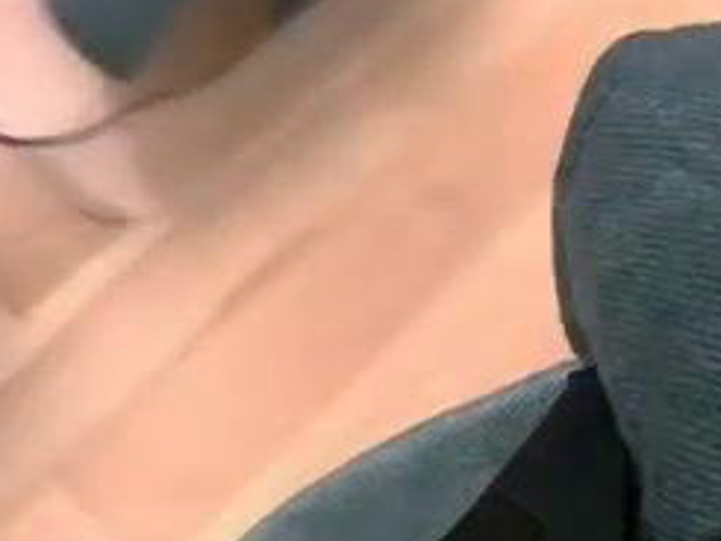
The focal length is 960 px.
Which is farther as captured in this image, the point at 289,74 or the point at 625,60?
the point at 289,74

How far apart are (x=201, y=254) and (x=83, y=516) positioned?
0.309 feet

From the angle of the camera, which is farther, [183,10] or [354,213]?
[354,213]

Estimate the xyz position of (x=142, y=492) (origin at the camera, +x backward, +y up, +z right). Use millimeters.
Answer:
(-329, -73, -70)

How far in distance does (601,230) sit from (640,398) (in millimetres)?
16

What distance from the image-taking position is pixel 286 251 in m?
0.352

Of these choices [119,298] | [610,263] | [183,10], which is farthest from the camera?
[119,298]

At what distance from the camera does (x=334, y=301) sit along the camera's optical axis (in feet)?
1.145

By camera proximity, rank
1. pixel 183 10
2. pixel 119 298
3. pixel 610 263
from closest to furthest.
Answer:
pixel 610 263
pixel 183 10
pixel 119 298

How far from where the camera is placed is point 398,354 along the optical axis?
345mm

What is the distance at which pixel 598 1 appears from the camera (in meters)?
0.388

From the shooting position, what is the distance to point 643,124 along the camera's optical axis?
0.087 metres

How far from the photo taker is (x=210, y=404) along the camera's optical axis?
0.337 m

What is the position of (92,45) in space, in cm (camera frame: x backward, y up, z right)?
(-29.0, 6.6, -7.6)

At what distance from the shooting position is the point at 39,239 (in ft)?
1.141

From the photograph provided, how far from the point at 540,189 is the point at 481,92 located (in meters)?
0.046

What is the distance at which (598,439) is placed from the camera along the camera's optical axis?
0.275 feet

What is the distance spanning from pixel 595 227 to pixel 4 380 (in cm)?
28.7

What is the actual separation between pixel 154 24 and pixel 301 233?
4.15 inches

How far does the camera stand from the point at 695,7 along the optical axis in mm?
391

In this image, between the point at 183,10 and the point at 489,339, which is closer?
the point at 183,10

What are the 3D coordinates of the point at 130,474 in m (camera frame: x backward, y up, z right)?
(-0.331, -0.067, -0.074)

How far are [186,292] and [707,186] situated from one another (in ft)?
0.922
